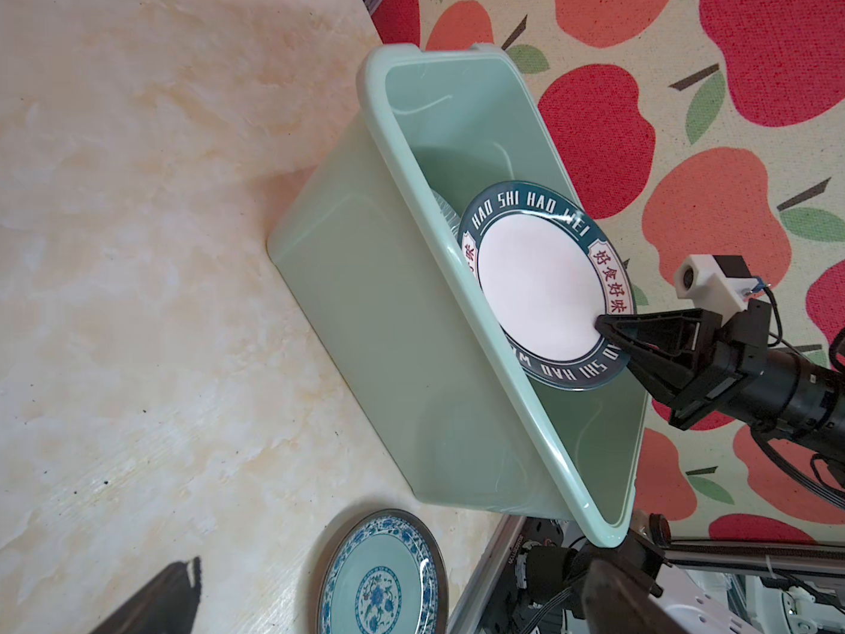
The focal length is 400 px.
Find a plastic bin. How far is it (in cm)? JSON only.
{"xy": [495, 441], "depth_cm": 30.6}
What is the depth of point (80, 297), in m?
0.273
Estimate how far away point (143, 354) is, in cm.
29.0
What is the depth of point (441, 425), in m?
0.340
